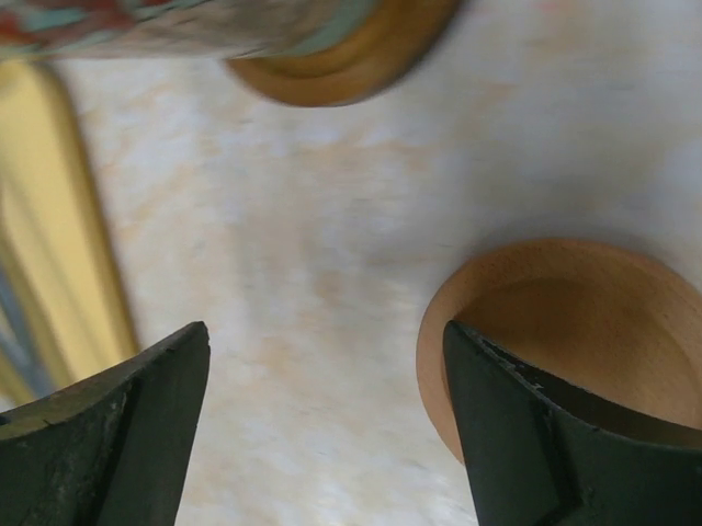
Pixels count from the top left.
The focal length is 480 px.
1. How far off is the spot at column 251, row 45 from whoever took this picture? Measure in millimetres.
117
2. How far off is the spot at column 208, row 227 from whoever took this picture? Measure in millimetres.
211
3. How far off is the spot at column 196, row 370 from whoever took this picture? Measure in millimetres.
132
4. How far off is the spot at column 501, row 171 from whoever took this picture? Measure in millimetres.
137
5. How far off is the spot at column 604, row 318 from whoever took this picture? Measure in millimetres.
129
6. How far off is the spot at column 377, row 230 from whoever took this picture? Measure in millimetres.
164
